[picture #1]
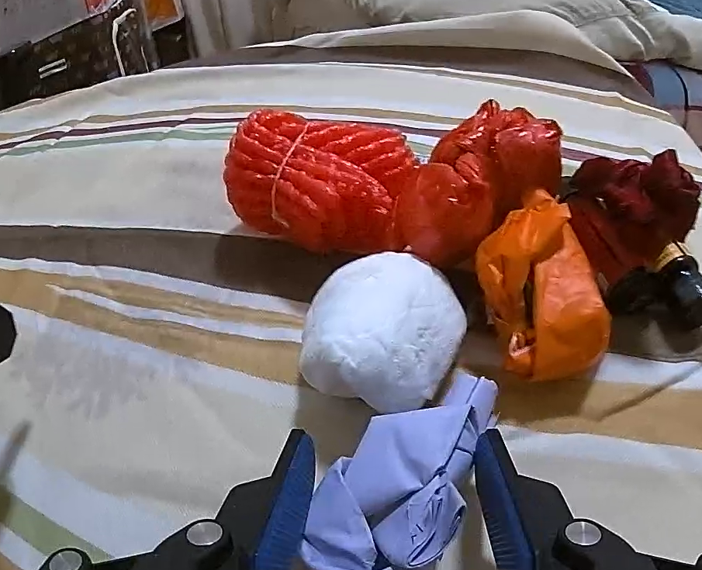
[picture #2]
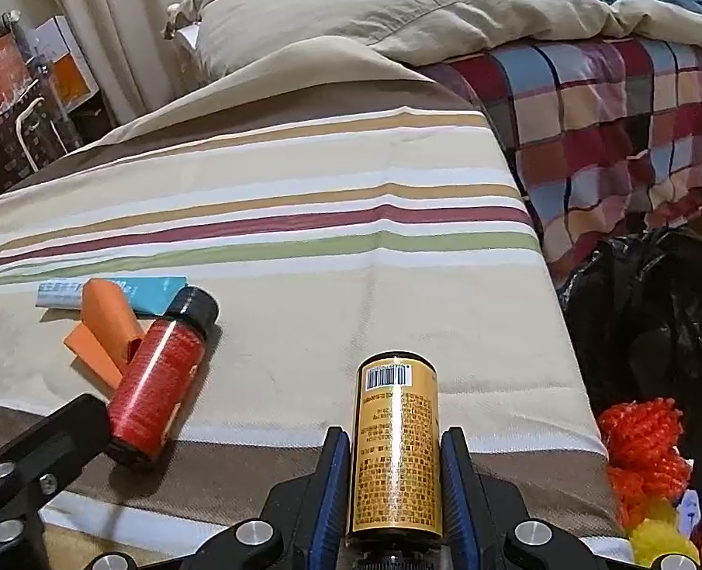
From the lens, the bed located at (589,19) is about 0.465 m away.
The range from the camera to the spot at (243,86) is 0.343 m.
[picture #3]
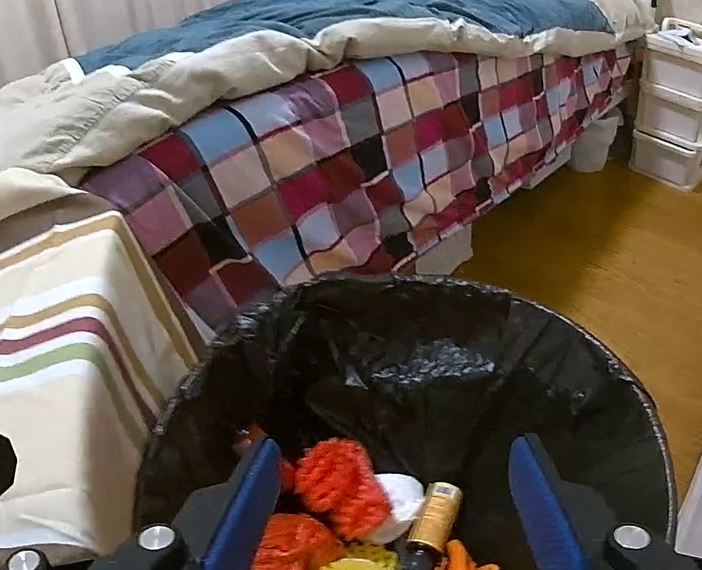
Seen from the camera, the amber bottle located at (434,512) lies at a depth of 0.275 m.
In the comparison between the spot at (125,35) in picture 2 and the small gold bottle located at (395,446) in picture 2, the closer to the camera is the small gold bottle located at (395,446) in picture 2.
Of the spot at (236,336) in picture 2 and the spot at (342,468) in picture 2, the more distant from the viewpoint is the spot at (236,336) in picture 2.
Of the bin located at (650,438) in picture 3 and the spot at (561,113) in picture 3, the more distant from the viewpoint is the spot at (561,113) in picture 3.
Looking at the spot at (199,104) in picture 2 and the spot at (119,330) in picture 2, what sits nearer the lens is the spot at (119,330) in picture 2.
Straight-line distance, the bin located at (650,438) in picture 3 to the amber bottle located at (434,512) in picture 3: 0.144 m.
